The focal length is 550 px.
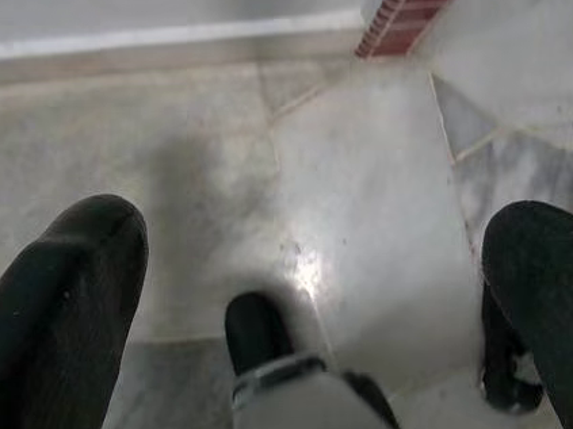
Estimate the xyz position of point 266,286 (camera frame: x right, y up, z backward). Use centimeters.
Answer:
(-2.4, -8.4, -65.8)

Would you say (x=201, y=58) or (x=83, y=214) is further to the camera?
(x=201, y=58)

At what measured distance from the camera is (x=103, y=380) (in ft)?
0.28

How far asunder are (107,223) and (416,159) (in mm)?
616

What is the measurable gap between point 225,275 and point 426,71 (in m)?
0.35

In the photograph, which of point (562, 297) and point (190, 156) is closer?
point (562, 297)

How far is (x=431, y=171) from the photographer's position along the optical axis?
2.199ft

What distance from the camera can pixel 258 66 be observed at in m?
0.67

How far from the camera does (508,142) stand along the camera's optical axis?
0.68 meters

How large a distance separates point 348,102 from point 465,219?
20.1cm

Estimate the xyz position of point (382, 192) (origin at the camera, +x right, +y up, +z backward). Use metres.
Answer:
(0.117, 0.027, -0.667)

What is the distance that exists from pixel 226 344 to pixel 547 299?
0.59m

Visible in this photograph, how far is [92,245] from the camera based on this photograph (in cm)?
7.8

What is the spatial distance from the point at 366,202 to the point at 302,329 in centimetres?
16.9

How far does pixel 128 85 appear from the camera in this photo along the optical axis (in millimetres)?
661

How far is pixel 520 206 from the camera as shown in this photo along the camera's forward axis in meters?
0.10

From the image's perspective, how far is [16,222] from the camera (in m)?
0.66

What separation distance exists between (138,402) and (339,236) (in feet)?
0.99

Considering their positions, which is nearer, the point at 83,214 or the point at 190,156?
the point at 83,214

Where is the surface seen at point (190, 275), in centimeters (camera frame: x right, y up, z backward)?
(-11.3, -7.1, -65.7)

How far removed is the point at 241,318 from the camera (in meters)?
0.62
